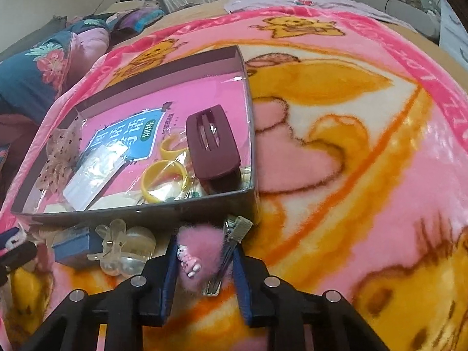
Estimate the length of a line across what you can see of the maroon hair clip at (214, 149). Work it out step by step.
Real size ≈ 3.2 cm
Edge pixels: (190, 156), (236, 144)
Size in pixels = √((236 - 190)² + (156 - 144)²) = 48 px
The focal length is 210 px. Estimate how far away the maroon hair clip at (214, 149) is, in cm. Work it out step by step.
Depth = focal length · real size / size in pixels = 210 · 3.2 / 48 = 14.0 cm
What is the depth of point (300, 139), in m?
0.15
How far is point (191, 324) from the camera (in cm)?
10.1
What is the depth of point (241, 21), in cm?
40.0
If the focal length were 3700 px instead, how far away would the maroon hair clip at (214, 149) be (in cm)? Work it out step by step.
Depth = focal length · real size / size in pixels = 3700 · 3.2 / 48 = 246.7 cm
